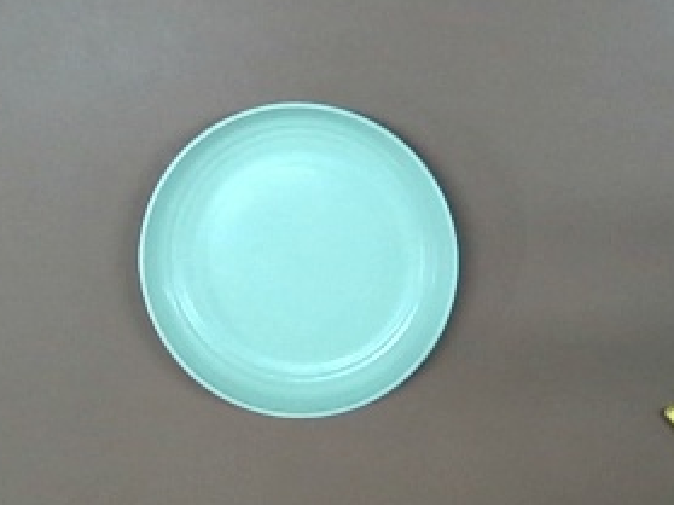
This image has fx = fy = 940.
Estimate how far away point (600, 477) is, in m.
0.62
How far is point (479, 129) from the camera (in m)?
0.59
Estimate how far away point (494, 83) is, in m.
0.59
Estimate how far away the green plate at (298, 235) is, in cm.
58.9
